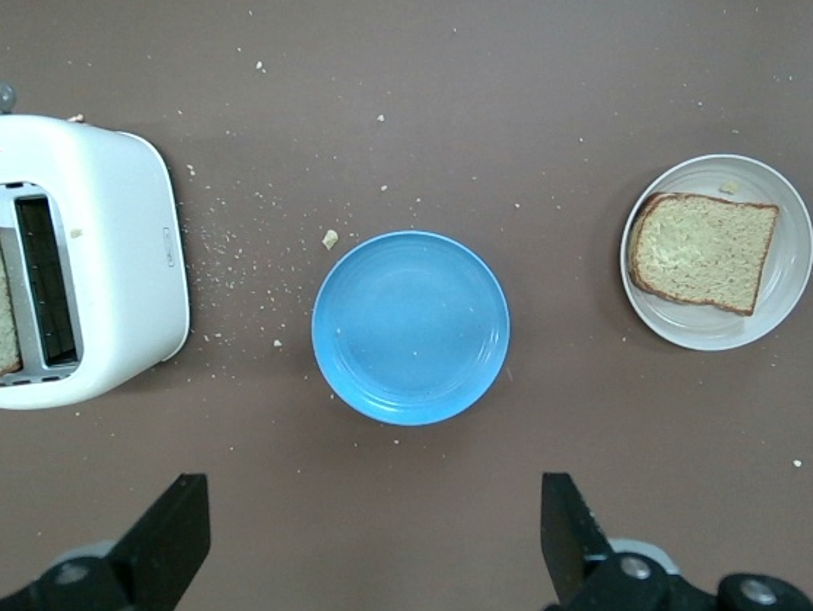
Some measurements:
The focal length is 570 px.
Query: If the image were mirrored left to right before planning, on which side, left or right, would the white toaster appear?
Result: right
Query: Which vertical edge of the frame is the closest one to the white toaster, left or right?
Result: left
